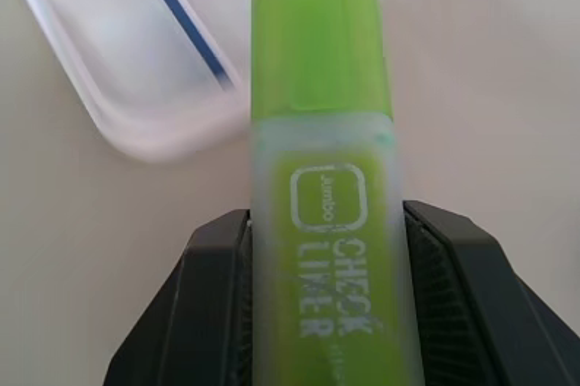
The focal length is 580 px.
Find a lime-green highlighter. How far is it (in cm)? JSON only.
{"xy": [326, 262], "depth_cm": 8.1}
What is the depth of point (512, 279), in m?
0.07
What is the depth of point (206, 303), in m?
0.07
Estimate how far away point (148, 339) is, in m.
0.07
